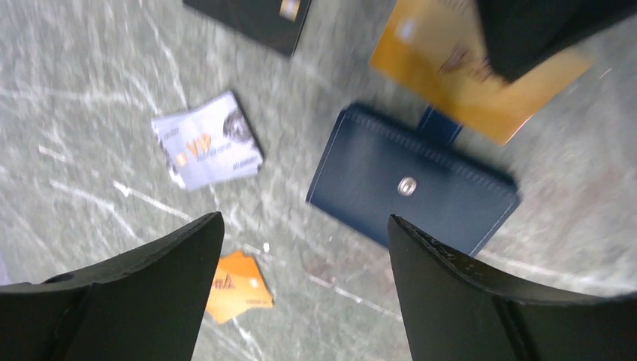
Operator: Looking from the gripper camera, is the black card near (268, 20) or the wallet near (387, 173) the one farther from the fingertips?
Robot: The black card
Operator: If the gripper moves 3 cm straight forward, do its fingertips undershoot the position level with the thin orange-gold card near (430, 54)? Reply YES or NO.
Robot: YES
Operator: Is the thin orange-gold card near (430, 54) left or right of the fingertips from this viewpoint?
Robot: Right
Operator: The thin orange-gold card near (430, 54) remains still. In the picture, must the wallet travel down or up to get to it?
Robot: Up
